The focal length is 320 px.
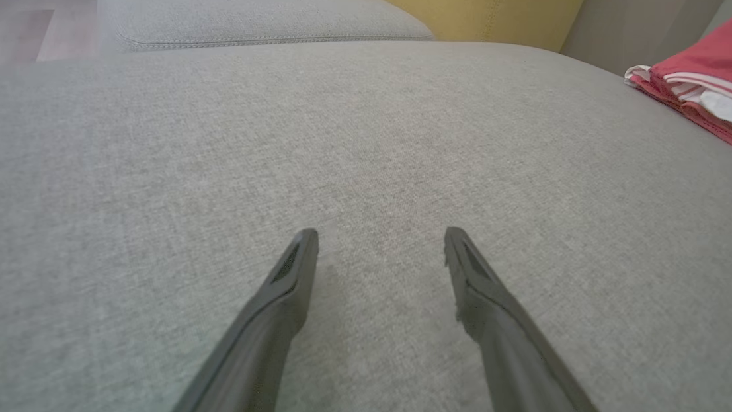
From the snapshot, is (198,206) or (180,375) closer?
(180,375)

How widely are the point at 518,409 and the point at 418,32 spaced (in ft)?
2.20

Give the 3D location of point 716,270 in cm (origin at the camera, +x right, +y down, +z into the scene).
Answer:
(17.7, 3.3, 14.8)

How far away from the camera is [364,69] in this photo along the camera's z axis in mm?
250

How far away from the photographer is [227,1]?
1.606 ft

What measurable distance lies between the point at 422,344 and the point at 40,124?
190 mm

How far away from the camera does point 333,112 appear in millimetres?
189

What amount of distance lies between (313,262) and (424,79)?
0.20m

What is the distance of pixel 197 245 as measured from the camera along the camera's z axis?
108 mm

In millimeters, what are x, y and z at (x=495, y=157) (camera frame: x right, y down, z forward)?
(72, -27, 179)

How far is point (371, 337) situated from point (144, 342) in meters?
0.06

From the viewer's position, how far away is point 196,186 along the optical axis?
12.8 cm

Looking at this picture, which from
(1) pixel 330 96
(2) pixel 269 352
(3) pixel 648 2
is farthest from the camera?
(3) pixel 648 2

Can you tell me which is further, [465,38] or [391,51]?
[465,38]

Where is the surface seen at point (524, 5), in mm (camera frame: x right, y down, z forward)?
(301, -382, 601)

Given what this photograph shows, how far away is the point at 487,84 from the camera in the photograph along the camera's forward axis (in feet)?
0.89

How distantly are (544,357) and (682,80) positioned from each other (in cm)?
41.6

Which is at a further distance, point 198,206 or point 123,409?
point 198,206

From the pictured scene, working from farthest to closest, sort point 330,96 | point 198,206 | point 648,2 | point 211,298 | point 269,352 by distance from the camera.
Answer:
point 648,2, point 330,96, point 198,206, point 211,298, point 269,352

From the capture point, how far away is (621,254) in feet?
0.46

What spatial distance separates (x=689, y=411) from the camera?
0.10 m

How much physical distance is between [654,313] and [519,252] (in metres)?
0.06

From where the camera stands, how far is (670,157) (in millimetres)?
232
